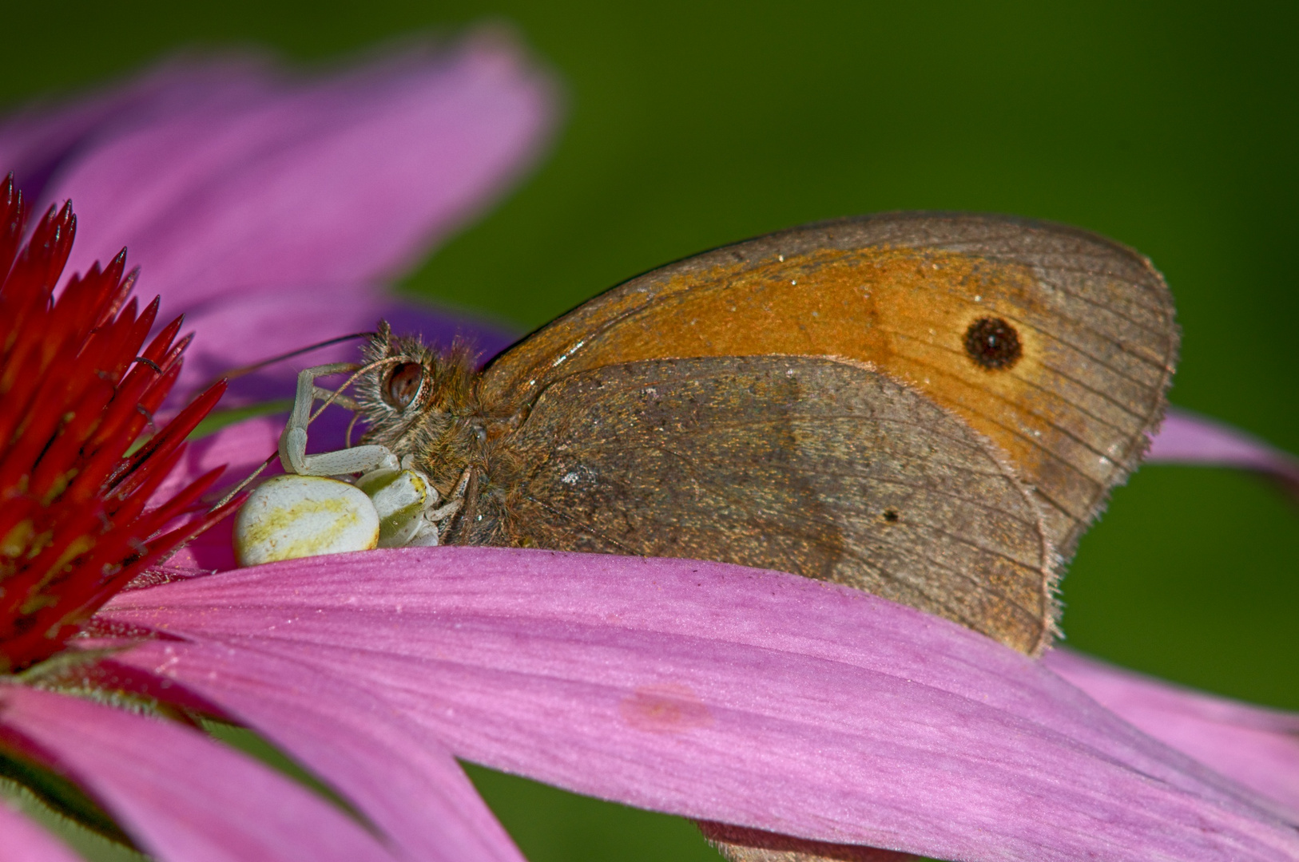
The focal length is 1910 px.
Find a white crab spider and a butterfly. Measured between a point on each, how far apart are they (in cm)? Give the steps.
White crab spider: pixel (336, 496), depth ≈ 5.3 cm
Butterfly: pixel (800, 414), depth ≈ 5.7 cm
Difference in the image plane ≈ 1.3 cm
Depth difference = 5.7 - 5.3 = 0.4 cm
Total distance = √(difference in the image plane² + depth difference²) = √(1.3² + 0.4²) = 1.4 cm
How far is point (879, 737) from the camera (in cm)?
4.9
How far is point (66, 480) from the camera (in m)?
0.051
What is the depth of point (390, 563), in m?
0.051
